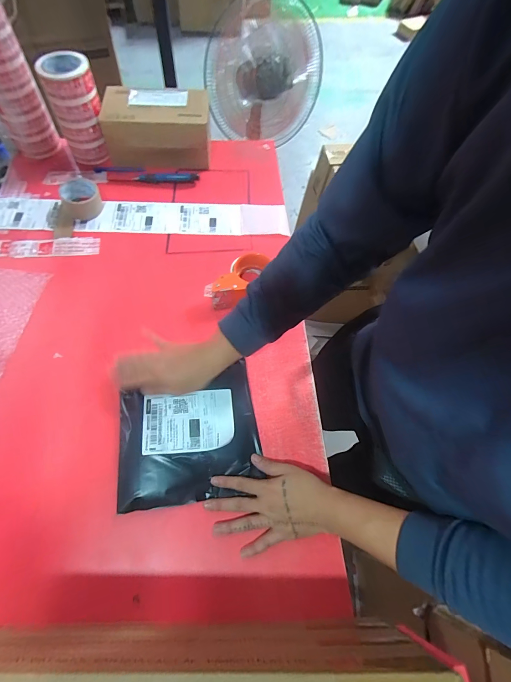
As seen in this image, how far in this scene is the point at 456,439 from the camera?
0.270m

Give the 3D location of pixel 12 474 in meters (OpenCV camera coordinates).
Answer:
(-0.395, 0.216, 0.456)

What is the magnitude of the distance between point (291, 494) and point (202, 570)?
0.560 feet

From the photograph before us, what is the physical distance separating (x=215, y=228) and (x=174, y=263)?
0.465 feet

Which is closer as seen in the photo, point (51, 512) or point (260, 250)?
point (51, 512)

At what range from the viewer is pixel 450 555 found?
1.057ft

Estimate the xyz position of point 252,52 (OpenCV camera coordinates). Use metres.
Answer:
(-0.022, -1.044, 1.172)

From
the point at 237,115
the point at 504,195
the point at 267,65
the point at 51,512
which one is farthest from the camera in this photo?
the point at 237,115

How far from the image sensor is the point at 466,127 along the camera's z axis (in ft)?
0.718

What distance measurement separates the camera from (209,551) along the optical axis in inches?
17.84

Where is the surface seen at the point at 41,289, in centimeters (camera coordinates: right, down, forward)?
(-45.7, -10.7, 62.0)

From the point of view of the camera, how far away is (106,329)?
1.953 feet

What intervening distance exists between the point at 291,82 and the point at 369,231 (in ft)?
4.002

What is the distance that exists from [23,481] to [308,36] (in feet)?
5.187

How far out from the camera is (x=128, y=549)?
1.424 feet

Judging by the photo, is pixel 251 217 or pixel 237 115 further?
pixel 237 115

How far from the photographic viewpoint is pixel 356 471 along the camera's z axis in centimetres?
109.0

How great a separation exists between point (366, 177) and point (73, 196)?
0.702m

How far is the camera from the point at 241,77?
1.223 metres

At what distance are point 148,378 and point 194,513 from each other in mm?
233

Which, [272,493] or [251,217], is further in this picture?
[251,217]

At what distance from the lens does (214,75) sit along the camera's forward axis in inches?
45.51

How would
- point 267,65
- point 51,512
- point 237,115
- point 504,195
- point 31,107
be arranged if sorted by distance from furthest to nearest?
point 237,115 > point 267,65 > point 31,107 > point 51,512 > point 504,195
